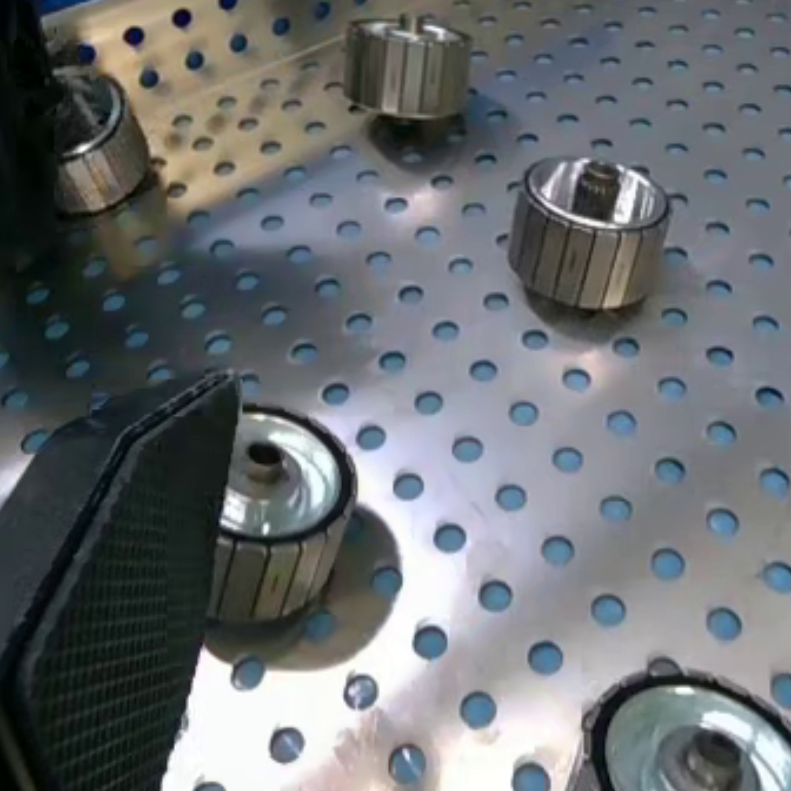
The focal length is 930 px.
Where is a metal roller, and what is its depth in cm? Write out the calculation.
Pixel: (592, 215)
Edges: (513, 220), (662, 247)
Apparent size = sqrt((662 - 513)**2 + (247 - 220)**2) = 151 px
Actual size ~ 3.4 cm
Depth = focal length * actual size / apparent size = 930 * 3.4 / 151 = 20.9 cm
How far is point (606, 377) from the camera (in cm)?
21.0
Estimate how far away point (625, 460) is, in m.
0.20
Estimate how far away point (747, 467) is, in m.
0.19
